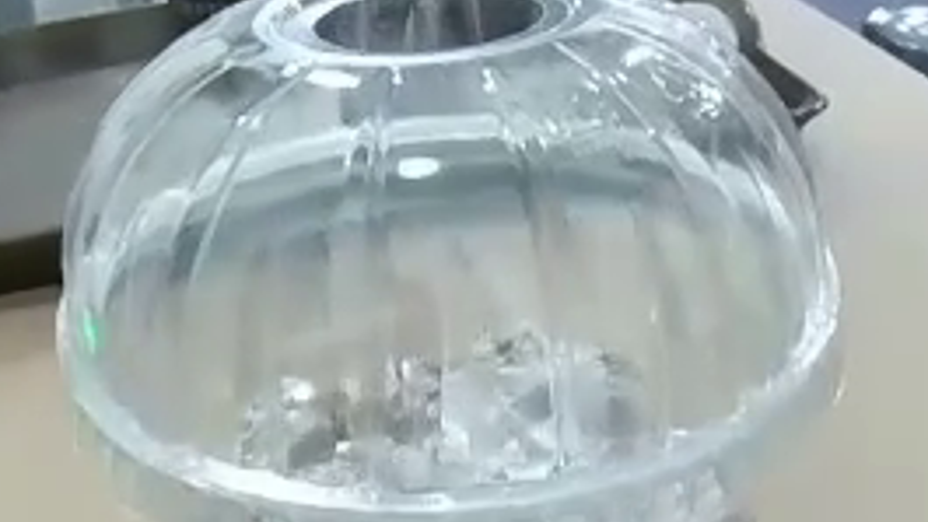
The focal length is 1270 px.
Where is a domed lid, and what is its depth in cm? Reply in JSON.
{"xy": [449, 268], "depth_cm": 11.8}
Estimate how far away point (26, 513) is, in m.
0.35
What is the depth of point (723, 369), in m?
0.12
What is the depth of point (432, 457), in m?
0.12
